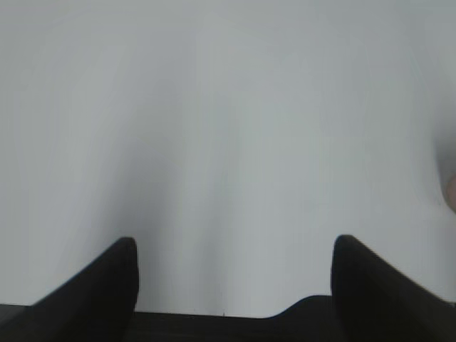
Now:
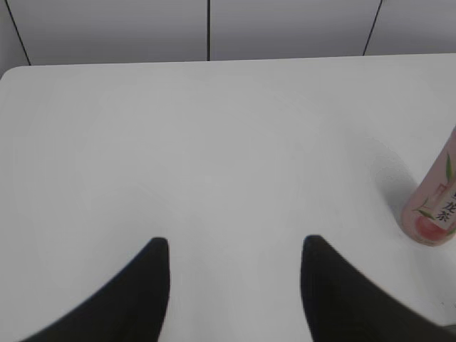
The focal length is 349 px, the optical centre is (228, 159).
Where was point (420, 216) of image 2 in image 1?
out of view
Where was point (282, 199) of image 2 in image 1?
[320, 144]
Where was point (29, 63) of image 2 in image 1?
out of view
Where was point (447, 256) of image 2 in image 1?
out of view
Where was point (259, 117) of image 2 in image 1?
[318, 32]
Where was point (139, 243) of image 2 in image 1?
[160, 165]
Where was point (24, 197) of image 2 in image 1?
[41, 83]
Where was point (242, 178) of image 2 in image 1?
[281, 110]
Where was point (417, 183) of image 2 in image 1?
out of view
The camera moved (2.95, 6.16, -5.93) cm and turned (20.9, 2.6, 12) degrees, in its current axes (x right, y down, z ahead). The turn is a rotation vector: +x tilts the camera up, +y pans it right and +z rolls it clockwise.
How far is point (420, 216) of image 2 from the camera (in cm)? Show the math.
Same point in image 1: out of view, so can't triangulate
Depth by eye ~ 42.1 cm
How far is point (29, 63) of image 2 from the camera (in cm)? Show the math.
Same point in image 1: out of view, so can't triangulate
Depth by eye ~ 77.7 cm
